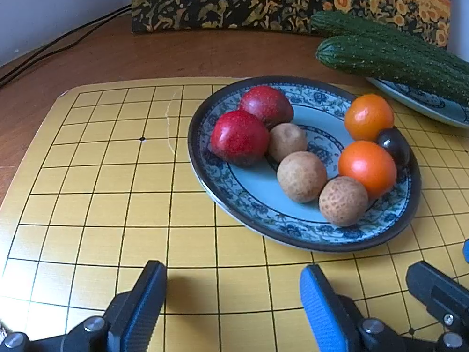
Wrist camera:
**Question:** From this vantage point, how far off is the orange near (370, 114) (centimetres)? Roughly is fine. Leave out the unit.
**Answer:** 16

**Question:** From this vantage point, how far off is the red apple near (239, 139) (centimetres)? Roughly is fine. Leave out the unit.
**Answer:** 14

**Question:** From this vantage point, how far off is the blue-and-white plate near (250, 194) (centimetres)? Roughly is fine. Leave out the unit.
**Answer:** 15

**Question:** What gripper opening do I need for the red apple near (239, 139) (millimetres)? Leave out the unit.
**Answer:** 30

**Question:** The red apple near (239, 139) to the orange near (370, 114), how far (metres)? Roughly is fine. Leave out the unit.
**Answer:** 0.09

